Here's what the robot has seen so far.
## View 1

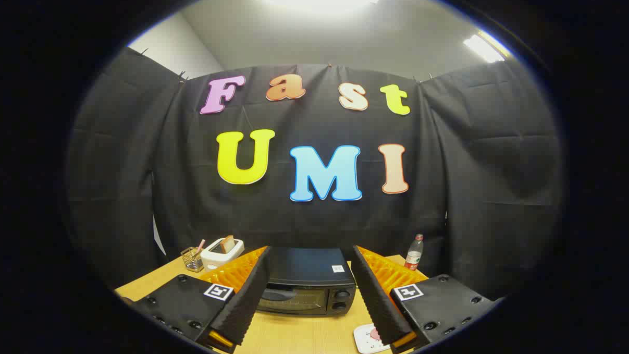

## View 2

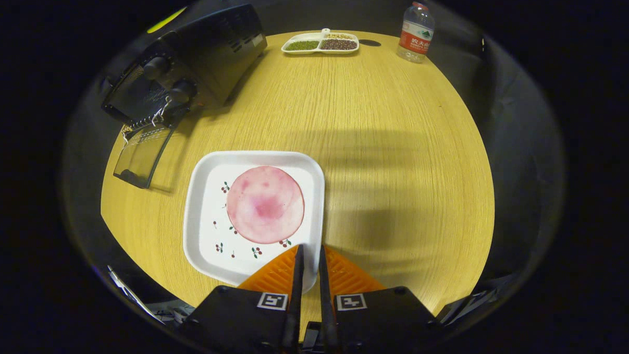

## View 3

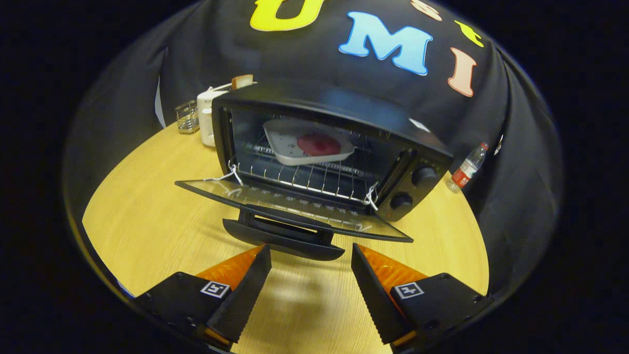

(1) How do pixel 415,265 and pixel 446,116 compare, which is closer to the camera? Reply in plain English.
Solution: Between pixel 415,265 and pixel 446,116, the one closer to the camera is pixel 415,265.
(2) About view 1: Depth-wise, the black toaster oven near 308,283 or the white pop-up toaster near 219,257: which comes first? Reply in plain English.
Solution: Of the two, the black toaster oven near 308,283 and the white pop-up toaster near 219,257, the one nearest the camera is the black toaster oven.
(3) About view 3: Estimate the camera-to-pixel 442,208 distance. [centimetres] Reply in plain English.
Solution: From the lens, pixel 442,208 is about 36.3cm away.
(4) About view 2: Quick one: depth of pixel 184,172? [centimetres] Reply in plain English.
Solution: The depth of pixel 184,172 is 19.8cm.
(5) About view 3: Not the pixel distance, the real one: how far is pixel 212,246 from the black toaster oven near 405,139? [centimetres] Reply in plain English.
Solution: The direct distance between pixel 212,246 and the black toaster oven near 405,139 works out to 30.7cm.
